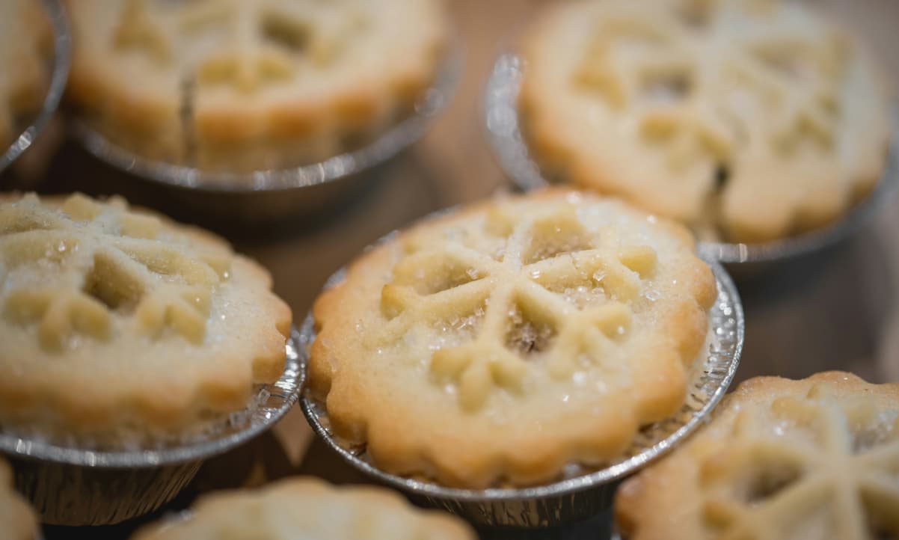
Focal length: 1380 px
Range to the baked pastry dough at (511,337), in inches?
about 8.5 inches
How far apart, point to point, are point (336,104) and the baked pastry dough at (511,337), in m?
about 0.080 meters
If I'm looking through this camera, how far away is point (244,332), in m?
about 0.215 meters
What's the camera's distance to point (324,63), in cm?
about 28.3 centimeters
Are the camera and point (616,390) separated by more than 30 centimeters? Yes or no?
no
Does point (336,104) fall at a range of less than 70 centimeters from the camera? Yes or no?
yes
